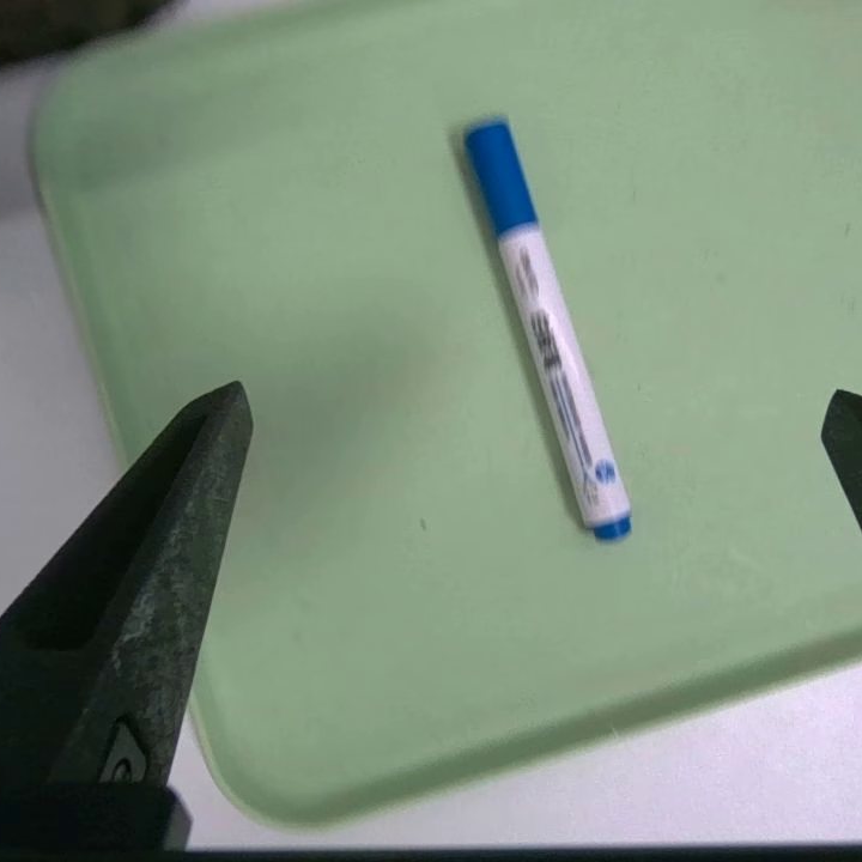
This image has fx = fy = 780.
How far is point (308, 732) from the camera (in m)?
0.273
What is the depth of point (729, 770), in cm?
28.3
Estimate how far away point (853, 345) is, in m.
0.295
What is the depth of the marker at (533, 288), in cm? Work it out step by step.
Actual span: about 15.6 cm
Edges: (481, 123), (614, 540)
Apparent span = sqrt((614 - 481)^2 + (540 - 123)^2) = 438 px
Distance from the camera = focal length * actual span / apparent span = 780 * 15.6 / 438 = 27.8 cm
